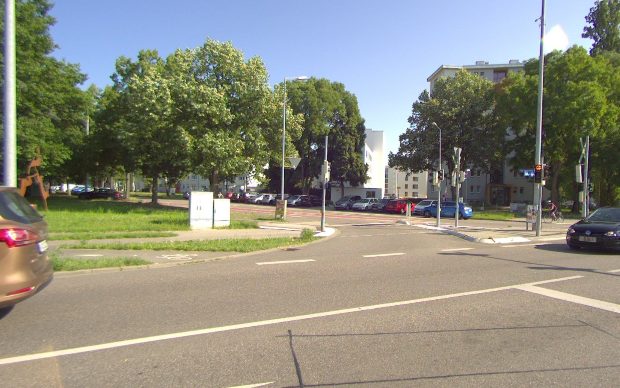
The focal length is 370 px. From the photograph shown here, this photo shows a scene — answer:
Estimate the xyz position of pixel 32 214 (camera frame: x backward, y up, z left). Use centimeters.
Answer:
(-389, -20, 283)

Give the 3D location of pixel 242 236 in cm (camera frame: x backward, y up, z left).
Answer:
(-1211, -133, 218)

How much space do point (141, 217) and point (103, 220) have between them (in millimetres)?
14066

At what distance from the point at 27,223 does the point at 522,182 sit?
68.2 meters

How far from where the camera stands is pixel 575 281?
6.63 m

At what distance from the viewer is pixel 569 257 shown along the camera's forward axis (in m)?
9.40

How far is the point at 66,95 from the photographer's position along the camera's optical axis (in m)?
34.9

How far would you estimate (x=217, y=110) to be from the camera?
22580mm

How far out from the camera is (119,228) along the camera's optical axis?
463 cm

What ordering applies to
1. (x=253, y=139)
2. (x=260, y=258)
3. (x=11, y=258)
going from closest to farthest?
(x=11, y=258) < (x=260, y=258) < (x=253, y=139)

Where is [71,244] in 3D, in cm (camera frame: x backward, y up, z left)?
(-410, -53, 257)

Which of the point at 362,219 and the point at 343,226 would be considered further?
the point at 362,219

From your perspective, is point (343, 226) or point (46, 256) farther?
point (343, 226)

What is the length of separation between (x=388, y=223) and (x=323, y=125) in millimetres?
44298

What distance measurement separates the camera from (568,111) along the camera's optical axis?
3180cm

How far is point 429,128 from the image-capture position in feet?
155

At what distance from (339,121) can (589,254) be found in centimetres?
5847

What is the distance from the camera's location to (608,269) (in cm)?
788

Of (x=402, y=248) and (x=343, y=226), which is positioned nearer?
(x=402, y=248)

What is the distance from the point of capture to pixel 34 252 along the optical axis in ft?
12.9

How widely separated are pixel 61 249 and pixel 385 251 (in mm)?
7674

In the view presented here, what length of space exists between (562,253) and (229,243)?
9.54 meters

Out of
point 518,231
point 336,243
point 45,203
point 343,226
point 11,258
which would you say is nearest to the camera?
point 11,258
